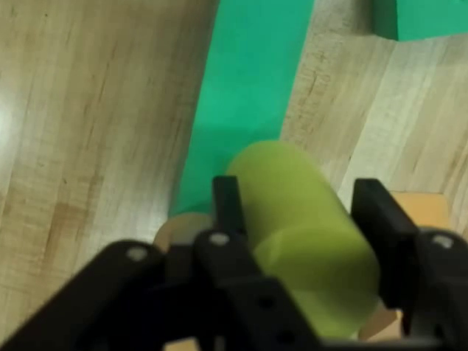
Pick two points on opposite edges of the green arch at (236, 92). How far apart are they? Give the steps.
Real size ≈ 3.7 cm
Endpoints: (201, 84), (288, 104)
Size in pixels = √((288 − 201)² + (104 − 84)²) = 89 px
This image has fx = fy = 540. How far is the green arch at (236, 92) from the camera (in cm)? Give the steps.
Depth = focal length × real size ÷ size in pixels = 540 × 3.7 ÷ 89 = 22.4 cm
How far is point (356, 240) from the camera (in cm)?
14.2
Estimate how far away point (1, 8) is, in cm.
29.1
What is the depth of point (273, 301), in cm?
9.6
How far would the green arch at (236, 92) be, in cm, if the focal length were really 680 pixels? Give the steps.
Depth = focal length × real size ÷ size in pixels = 680 × 3.7 ÷ 89 = 28.3 cm
